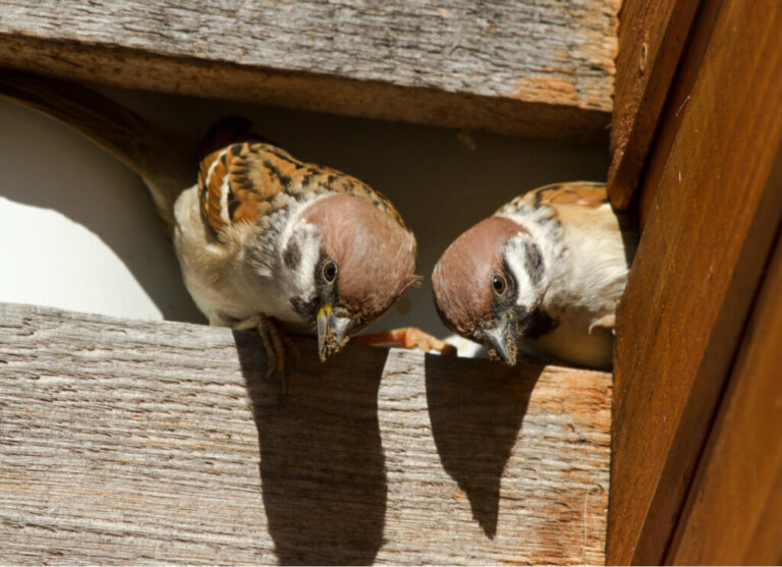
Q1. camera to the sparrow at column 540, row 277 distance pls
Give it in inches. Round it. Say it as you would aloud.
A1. Eleven inches

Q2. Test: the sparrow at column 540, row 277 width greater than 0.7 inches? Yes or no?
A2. Yes

